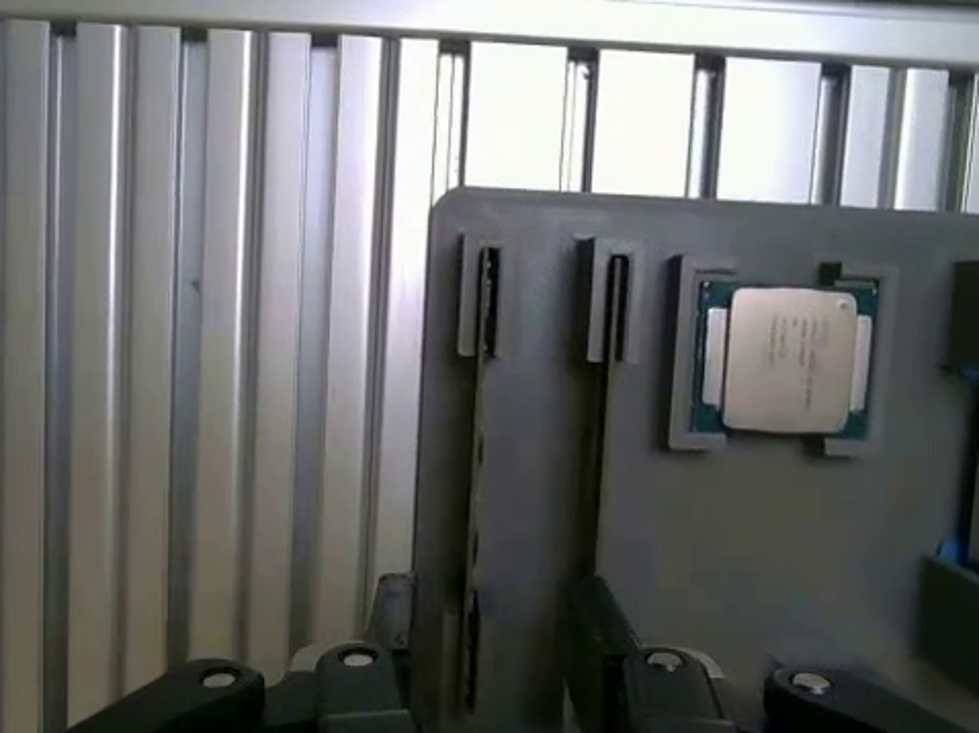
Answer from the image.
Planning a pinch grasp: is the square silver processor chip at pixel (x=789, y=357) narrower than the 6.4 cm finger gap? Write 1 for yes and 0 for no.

1

